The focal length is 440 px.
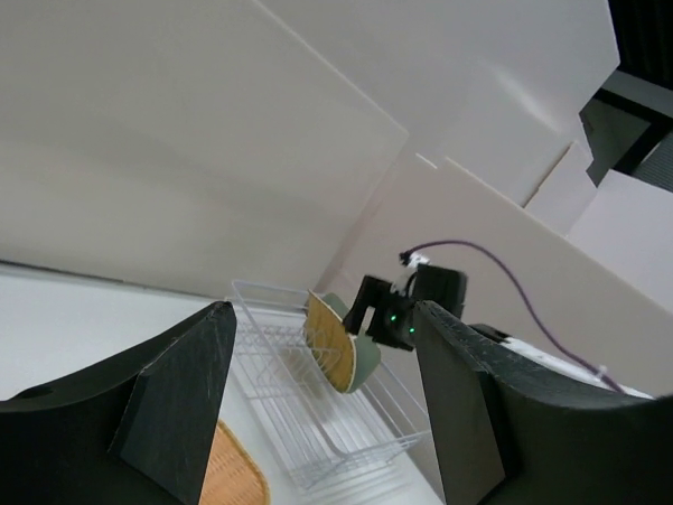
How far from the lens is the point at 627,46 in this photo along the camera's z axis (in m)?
3.61

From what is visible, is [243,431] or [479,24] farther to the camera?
[479,24]

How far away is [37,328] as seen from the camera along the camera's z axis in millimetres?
634

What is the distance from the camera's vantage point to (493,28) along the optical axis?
1081 mm

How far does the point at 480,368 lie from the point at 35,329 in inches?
28.41

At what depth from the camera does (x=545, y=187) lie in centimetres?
179.5

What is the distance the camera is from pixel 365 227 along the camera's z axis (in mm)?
1173

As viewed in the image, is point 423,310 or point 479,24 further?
point 479,24

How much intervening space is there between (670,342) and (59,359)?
95.7 cm

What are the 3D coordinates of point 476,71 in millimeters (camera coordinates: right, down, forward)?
(362, -469, 1133)

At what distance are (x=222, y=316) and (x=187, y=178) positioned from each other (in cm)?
73.9

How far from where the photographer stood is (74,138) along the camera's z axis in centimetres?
66.8

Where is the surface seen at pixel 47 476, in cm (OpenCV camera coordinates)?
(-3.9, 3.0, 5.8)

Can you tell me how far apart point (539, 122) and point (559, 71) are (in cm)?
17.0

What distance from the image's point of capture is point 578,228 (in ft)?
7.18

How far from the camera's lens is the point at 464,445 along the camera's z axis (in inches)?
3.64

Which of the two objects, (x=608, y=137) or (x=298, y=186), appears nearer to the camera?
(x=298, y=186)

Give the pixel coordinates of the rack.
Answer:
(314, 417)
